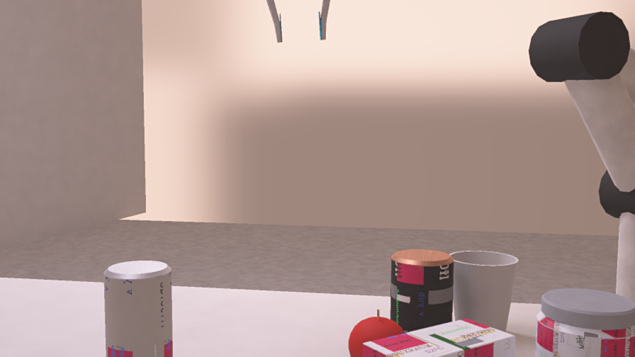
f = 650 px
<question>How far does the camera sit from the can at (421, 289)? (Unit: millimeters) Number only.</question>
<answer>747</answer>
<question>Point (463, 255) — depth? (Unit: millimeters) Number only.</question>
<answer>860</answer>
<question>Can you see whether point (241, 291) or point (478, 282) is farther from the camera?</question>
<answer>point (241, 291)</answer>
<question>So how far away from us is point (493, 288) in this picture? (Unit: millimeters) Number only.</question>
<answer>787</answer>
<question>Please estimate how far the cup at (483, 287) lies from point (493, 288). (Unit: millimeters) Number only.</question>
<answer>12</answer>
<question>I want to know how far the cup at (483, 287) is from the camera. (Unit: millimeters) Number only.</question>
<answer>787</answer>
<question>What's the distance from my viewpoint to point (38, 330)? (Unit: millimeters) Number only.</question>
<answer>834</answer>
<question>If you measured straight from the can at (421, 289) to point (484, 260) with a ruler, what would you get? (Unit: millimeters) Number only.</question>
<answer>154</answer>
